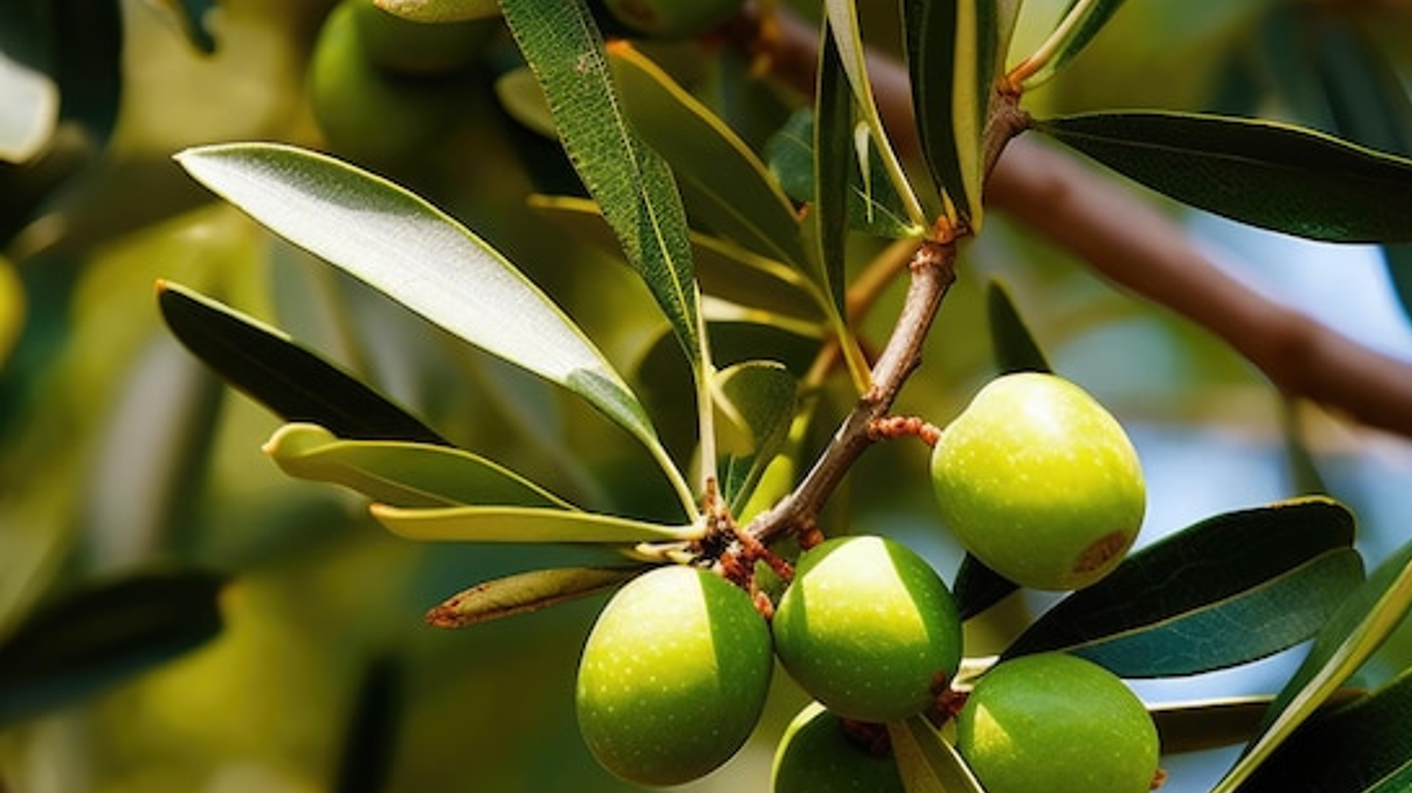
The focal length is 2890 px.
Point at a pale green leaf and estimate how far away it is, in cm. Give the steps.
Location: (418, 265)
Endpoints: (205, 146), (667, 457)
Span in pixels = sqrt((667 - 205)**2 + (457 - 146)**2) = 557 px
Actual span ~ 4.7 cm
Distance from the camera = focal length * actual span / span in pixels = 2890 * 4.7 / 557 = 24.4 cm
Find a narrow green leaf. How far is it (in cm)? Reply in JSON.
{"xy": [1307, 180], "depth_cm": 24.8}
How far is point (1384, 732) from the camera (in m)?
0.252
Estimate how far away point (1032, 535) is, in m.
0.240
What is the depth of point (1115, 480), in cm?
24.1
